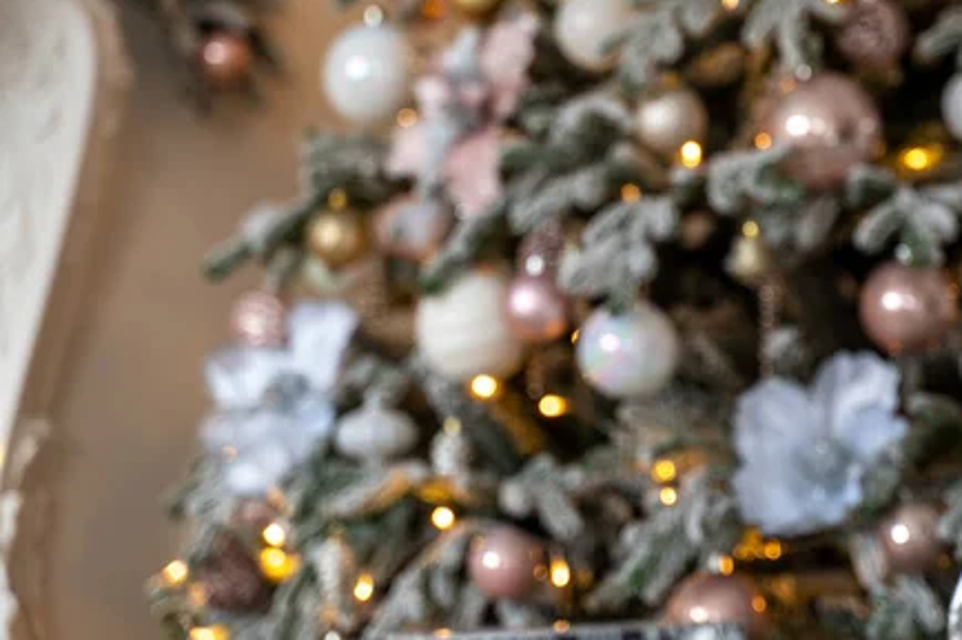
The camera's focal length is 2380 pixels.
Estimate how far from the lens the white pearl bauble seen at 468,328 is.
2.06m
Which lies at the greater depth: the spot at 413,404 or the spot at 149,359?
the spot at 149,359
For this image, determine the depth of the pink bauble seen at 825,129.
1.92m
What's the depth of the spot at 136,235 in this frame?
2.54m
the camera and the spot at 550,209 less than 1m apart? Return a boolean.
false
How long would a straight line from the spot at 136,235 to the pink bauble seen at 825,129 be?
0.93m
